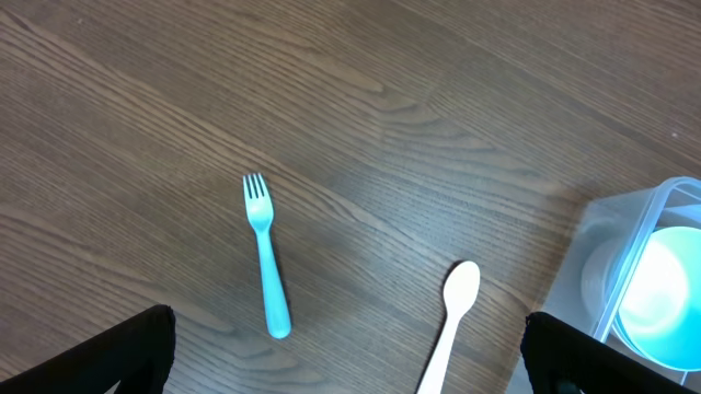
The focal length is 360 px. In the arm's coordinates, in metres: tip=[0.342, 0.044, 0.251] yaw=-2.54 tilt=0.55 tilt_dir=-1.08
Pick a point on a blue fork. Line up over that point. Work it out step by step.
Blue fork: pixel (256, 196)
Where the gripper would land: (333, 255)
Offset right in the image ≈ -0.075 m
Offset up in the image ≈ 0.057 m
Image right, in the arm's axes = (cos(yaw), sin(yaw)) = (cos(-2.54), sin(-2.54)) = (-0.824, -0.566)
Image up, in the arm's axes = (-sin(yaw), cos(yaw)) = (0.566, -0.824)
Move = offset right × image right + offset up × image up = -0.075 × (-0.824, -0.566) + 0.057 × (0.566, -0.824) = (0.094, -0.005) m
Target = tip + move = (0.342, 0.044) + (0.094, -0.005) = (0.436, 0.039) m
Distance to move = √(0.094² + (-0.005)²) = 0.094 m
Already lined up (within 0.02 m)? 0.094 ≥ 0.02, so no
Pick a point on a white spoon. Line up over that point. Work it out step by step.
White spoon: pixel (461, 286)
Where the gripper would land: (333, 255)
Offset right in the image ≈ 0.125 m
Offset up in the image ≈ -0.028 m
Image right, in the arm's axes = (cos(yaw), sin(yaw)) = (cos(-2.54), sin(-2.54)) = (-0.824, -0.566)
Image up, in the arm's axes = (-sin(yaw), cos(yaw)) = (0.566, -0.824)
Move = offset right × image right + offset up × image up = 0.125 × (-0.824, -0.566) + (-0.028) × (0.566, -0.824) = (-0.119, -0.048) m
Target = tip + move = (0.342, 0.044) + (-0.119, -0.048) = (0.223, -0.004) m
Distance to move = √((-0.119)² + (-0.048)²) = 0.128 m
Already lined up (within 0.02 m)? 0.128 ≥ 0.02, so no
